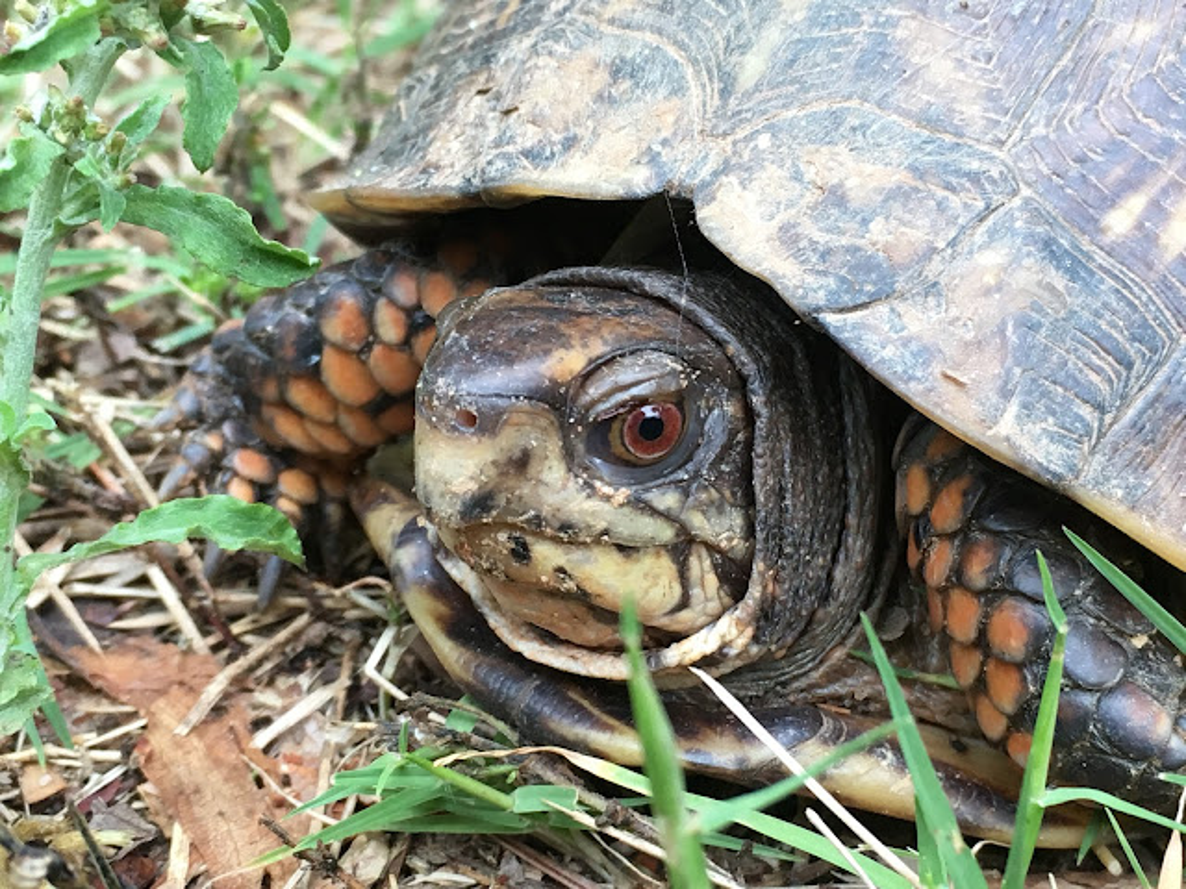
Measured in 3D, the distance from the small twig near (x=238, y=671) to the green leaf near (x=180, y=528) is 2.8 cm.
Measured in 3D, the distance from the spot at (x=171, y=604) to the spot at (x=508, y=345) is 5.3 cm.
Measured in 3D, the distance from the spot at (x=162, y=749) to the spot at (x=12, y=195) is 4.8 cm.
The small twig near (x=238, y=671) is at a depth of 15.6 cm.
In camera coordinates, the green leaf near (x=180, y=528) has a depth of 13.2 cm.
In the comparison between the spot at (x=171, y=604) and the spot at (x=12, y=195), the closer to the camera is the spot at (x=12, y=195).
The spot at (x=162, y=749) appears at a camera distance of 14.8 cm.
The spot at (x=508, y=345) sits 12.6 cm from the camera.
